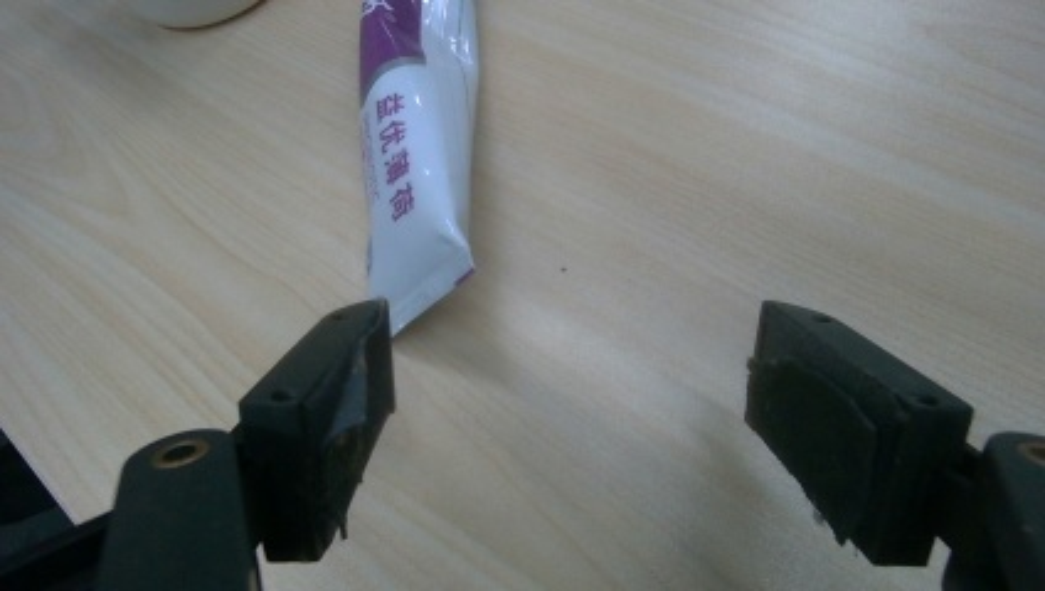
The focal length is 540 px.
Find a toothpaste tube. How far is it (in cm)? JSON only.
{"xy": [420, 65], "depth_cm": 15.0}
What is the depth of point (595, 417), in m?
0.13
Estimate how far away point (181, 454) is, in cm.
6.4
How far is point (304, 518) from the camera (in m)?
0.07
